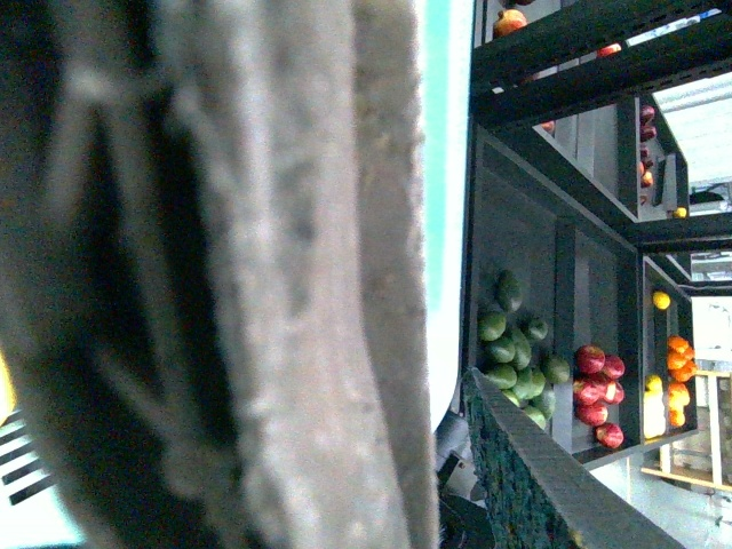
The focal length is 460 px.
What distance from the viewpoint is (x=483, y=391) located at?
93 millimetres

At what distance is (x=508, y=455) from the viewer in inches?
3.10

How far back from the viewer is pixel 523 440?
78 millimetres
